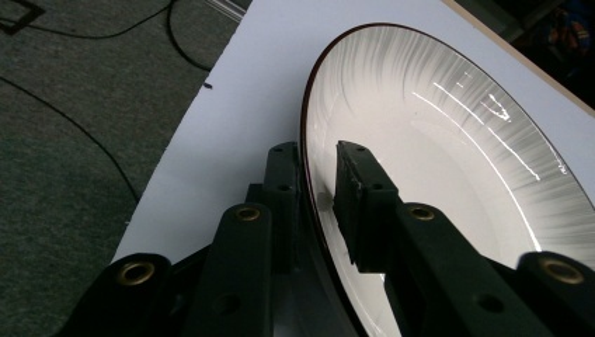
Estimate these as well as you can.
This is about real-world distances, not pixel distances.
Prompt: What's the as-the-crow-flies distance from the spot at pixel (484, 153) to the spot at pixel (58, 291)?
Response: 0.718 metres

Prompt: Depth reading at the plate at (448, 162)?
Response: 0.164 metres

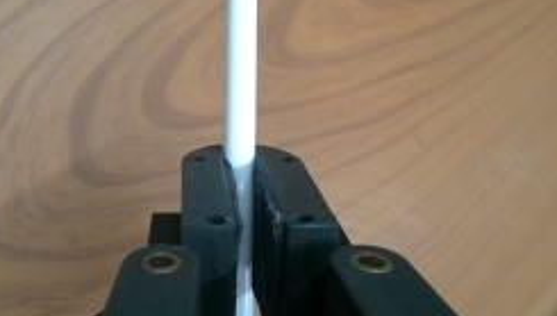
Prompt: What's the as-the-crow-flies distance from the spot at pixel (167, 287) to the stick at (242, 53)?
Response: 0.055 metres

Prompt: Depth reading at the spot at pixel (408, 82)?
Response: 0.186 metres

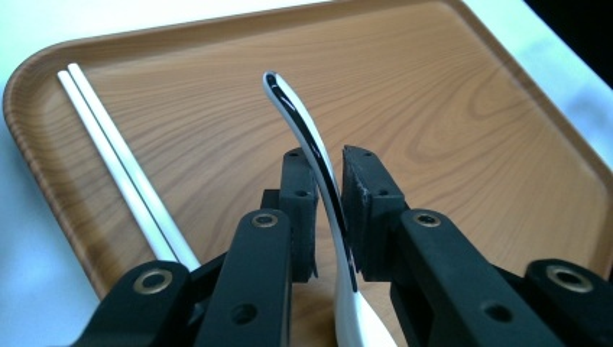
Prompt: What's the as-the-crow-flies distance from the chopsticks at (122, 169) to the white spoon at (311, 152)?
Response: 0.083 metres

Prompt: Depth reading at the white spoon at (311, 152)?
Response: 0.093 metres

